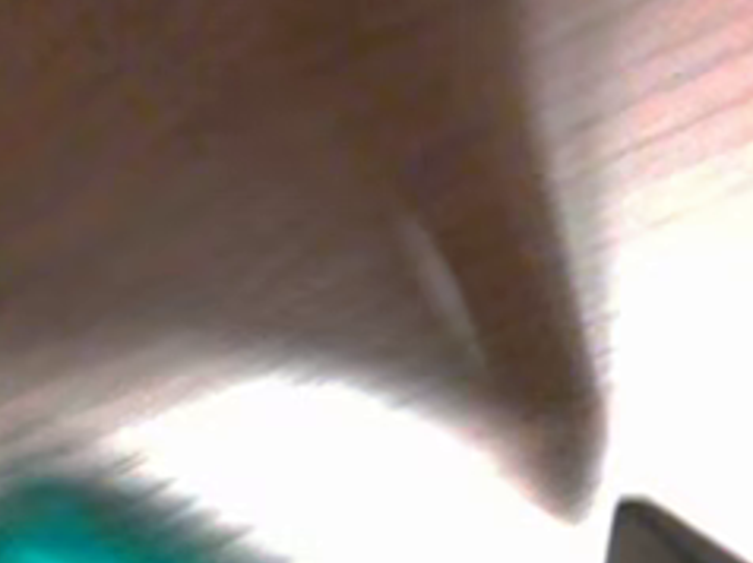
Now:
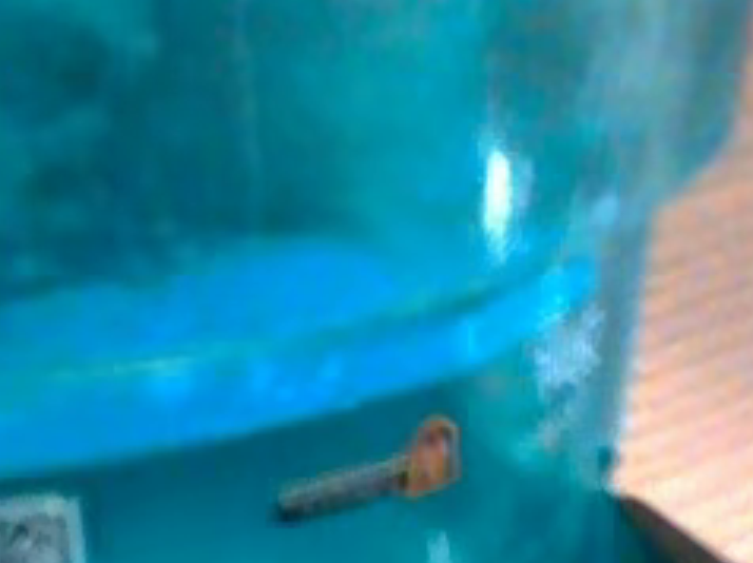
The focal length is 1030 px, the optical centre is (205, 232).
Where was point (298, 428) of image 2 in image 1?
out of view
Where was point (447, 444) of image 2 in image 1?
out of view
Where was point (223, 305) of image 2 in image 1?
out of view
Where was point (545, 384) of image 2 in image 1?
out of view
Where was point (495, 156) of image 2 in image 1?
out of view
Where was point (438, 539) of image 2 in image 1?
out of view
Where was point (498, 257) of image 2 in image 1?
out of view
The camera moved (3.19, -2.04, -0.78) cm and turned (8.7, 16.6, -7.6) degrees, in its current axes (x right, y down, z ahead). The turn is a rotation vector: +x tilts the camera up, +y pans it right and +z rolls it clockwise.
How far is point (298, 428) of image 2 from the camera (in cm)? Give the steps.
Same point in image 1: out of view, so can't triangulate
Depth ≈ 6.6 cm
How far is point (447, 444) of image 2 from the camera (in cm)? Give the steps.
Same point in image 1: out of view, so can't triangulate
Depth ≈ 7.1 cm
